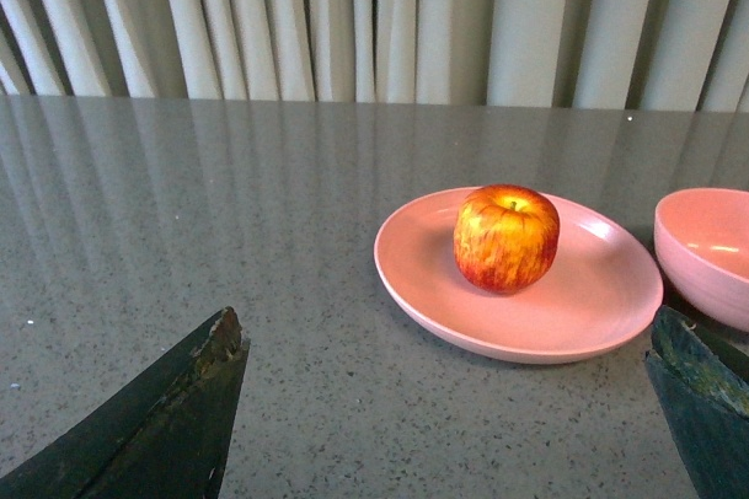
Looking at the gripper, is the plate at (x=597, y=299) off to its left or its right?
Right.
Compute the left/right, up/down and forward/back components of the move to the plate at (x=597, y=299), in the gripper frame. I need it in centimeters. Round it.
13 centimeters to the right, 15 centimeters down, 18 centimeters forward.
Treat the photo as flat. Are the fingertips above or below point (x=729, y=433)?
Above.
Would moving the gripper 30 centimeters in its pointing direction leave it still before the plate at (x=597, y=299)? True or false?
False.
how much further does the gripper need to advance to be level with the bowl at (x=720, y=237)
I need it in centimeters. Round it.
Approximately 24 centimeters.
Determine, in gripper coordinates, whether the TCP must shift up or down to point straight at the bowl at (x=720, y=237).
Down.
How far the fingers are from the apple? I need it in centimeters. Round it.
Approximately 21 centimeters.
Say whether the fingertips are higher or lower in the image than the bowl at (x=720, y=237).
Lower.
